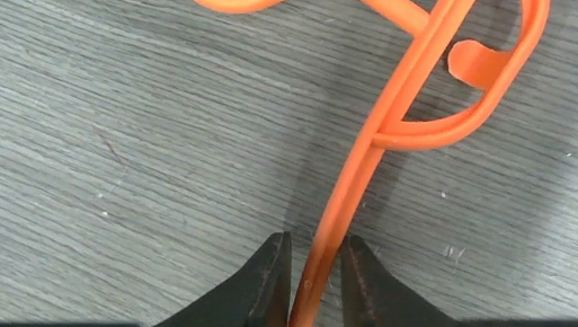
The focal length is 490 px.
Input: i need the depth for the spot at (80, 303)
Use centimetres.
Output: 18.1 centimetres
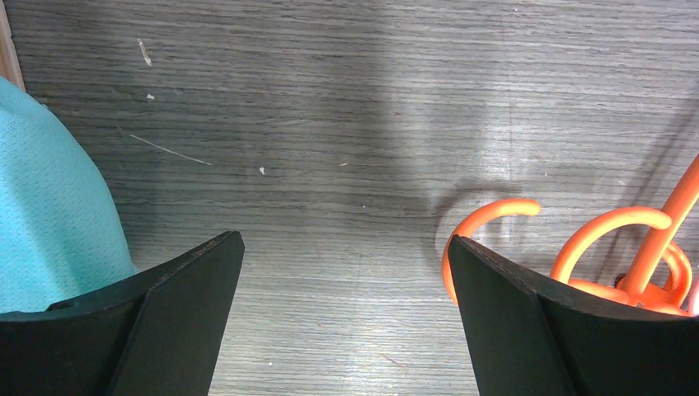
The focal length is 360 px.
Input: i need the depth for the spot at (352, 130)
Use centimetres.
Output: 15.7 centimetres
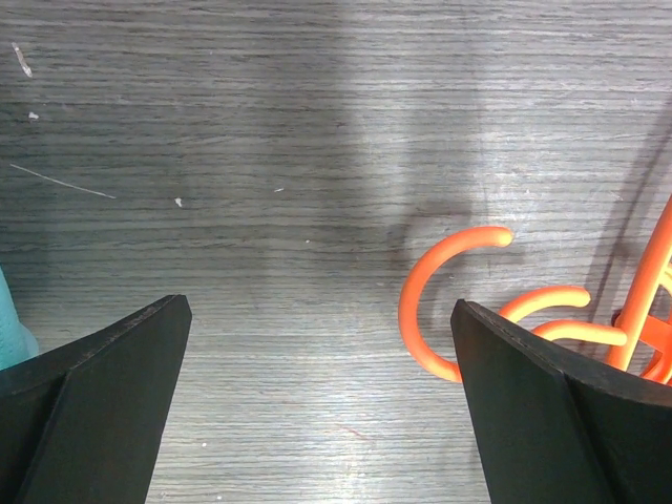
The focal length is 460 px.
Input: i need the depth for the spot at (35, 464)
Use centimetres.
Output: 7.1 centimetres
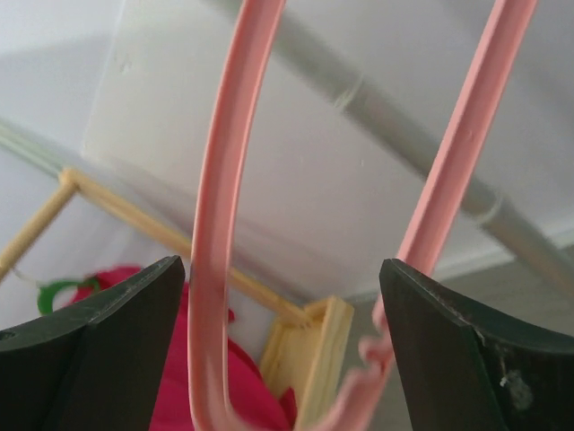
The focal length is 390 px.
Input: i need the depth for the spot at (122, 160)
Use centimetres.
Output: 70.5 centimetres
